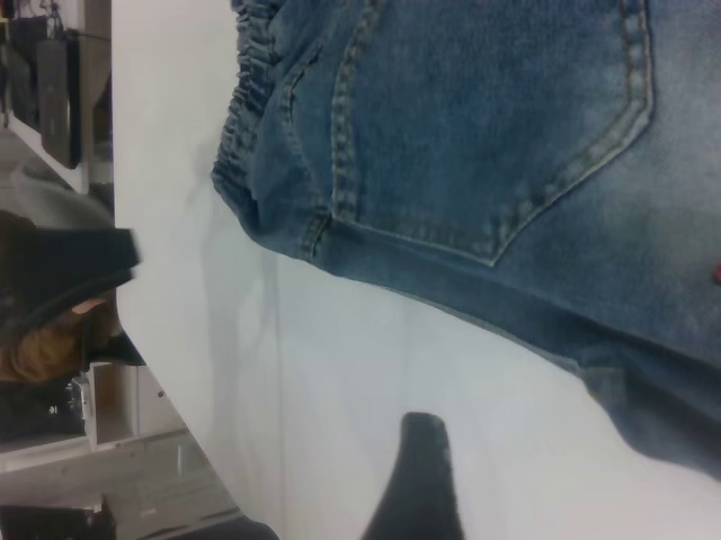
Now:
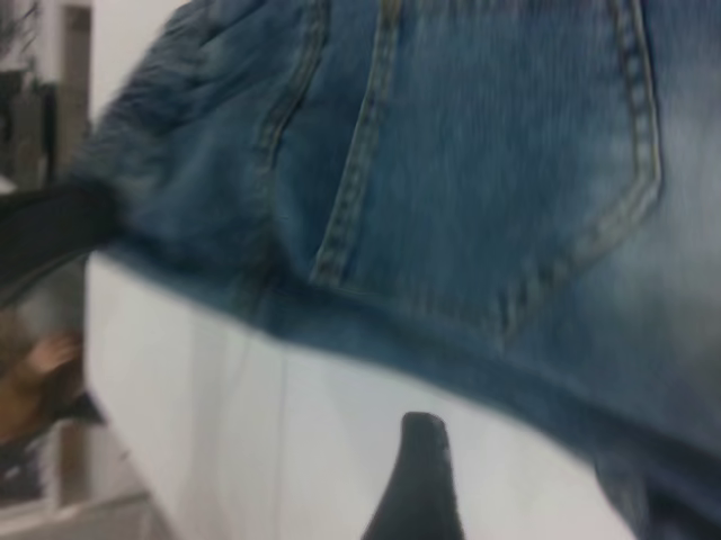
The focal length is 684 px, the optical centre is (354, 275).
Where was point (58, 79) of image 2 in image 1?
[80, 23]
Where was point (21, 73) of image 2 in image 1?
[46, 19]
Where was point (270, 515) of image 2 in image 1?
[287, 442]
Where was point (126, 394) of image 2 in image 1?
[153, 332]
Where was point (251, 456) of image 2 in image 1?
[268, 387]
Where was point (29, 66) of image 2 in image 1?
[52, 11]
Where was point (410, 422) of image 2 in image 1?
on the gripper
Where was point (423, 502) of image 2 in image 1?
on the gripper
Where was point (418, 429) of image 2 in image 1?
on the gripper
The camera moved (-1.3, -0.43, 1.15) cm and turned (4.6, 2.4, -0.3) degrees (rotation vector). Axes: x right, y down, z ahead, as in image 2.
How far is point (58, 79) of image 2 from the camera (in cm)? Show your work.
In image 1: (80, 23)
Lens distortion: small
With the camera's turn undone = (80, 23) rotated by (-4.6, -2.4, 0.3) degrees = (55, 78)
Parallax in x = 55 - 58 = -3 px, too small to triangulate
Depth ≈ 145.2 cm
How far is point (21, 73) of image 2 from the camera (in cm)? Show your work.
In image 1: (46, 19)
Lens distortion: small
With the camera's turn undone = (46, 19) rotated by (-4.6, -2.4, 0.3) degrees = (21, 74)
Parallax in y = 74 - 73 = 1 px, too small to triangulate
Depth ≈ 172.4 cm
